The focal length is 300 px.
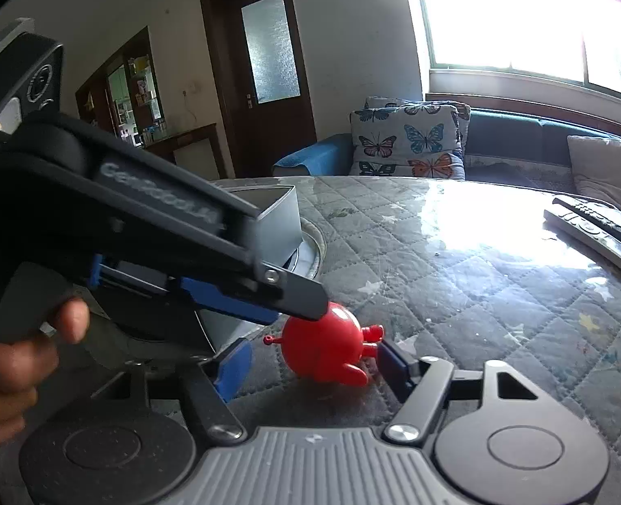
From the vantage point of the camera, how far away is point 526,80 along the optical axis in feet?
5.034

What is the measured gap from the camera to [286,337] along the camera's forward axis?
0.493ft

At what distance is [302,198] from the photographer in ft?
1.592

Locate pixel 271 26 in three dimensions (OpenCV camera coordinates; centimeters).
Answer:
(-32.9, -189.8, 199.2)

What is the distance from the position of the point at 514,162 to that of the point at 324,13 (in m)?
1.487

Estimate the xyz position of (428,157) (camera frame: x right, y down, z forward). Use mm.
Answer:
(577, -473, 1360)

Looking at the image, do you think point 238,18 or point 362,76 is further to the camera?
point 238,18

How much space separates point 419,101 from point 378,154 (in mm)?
470

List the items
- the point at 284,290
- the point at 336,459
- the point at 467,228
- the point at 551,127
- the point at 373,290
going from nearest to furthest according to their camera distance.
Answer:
the point at 336,459, the point at 284,290, the point at 373,290, the point at 467,228, the point at 551,127

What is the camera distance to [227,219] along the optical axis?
0.085 meters

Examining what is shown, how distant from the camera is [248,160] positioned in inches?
101.66

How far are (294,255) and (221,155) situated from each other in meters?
2.494

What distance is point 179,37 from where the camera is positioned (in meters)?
2.045

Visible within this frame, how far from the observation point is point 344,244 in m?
0.329

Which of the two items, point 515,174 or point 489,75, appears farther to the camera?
point 489,75

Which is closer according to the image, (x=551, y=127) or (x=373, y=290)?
(x=373, y=290)

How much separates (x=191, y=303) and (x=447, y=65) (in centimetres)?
256.8

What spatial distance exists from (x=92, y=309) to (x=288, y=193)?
251mm

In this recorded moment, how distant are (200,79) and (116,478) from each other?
284.5 cm

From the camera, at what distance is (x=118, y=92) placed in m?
3.092

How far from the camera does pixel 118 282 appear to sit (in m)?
0.125

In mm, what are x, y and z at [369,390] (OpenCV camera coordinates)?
(36, 83, 167)

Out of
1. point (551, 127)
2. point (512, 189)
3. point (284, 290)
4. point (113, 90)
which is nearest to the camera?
point (284, 290)
